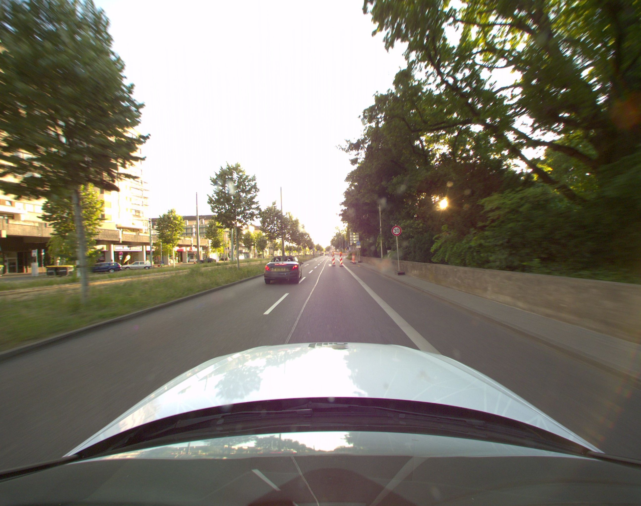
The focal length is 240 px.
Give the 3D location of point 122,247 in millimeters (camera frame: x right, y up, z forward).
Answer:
(-37166, 746, 43974)

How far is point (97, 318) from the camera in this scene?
5257mm

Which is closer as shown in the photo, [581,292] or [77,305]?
[581,292]

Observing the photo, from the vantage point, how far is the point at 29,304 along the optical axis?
639 centimetres

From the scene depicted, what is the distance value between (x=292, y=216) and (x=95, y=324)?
31937mm

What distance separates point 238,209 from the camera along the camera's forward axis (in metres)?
14.9

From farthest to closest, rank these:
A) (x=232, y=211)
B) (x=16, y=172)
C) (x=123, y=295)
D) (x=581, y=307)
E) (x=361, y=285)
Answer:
(x=232, y=211), (x=361, y=285), (x=123, y=295), (x=16, y=172), (x=581, y=307)

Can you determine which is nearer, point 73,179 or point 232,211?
point 73,179

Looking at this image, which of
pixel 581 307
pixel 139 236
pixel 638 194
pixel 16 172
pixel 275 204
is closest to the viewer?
pixel 581 307

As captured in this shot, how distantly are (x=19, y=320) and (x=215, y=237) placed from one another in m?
32.1

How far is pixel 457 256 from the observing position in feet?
31.2

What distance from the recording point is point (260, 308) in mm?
6582

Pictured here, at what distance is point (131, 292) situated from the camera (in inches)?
314

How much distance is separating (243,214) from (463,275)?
12.9m

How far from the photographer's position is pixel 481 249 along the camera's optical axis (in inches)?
332

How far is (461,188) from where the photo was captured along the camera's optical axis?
9.83 meters

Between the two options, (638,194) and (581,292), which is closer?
(581,292)

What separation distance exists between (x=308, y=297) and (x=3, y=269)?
42.2 meters

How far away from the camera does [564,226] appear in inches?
222

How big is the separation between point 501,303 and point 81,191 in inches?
433

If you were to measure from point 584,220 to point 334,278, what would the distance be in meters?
10.3

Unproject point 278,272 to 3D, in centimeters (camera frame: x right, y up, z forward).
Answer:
(-216, -97, 1113)

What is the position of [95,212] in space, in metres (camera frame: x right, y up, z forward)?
(-16.16, 2.71, 16.87)
